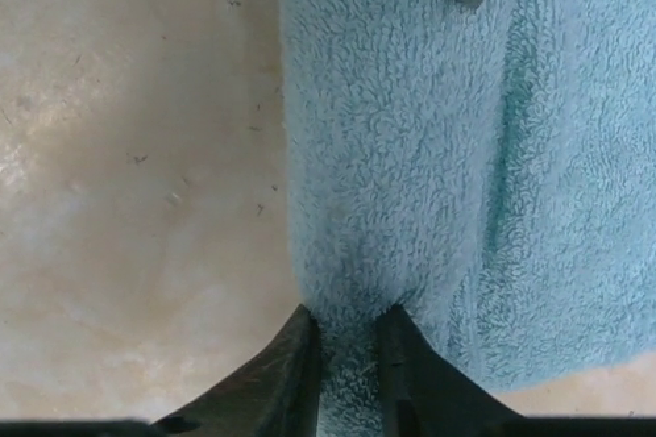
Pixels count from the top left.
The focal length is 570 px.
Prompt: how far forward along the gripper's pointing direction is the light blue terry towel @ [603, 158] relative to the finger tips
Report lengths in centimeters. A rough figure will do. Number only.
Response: 3

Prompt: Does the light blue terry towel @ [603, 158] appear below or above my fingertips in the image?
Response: above

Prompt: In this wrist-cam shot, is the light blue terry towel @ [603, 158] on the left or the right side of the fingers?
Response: right

